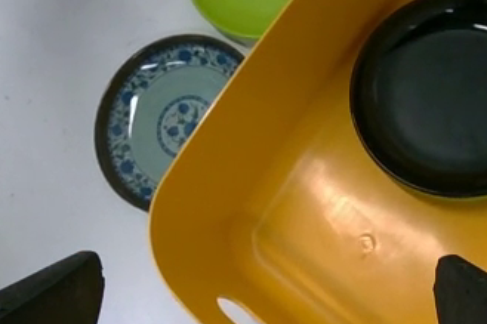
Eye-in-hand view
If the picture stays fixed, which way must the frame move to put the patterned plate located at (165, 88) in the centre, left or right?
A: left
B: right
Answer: A
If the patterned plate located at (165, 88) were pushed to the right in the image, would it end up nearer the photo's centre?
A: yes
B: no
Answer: A
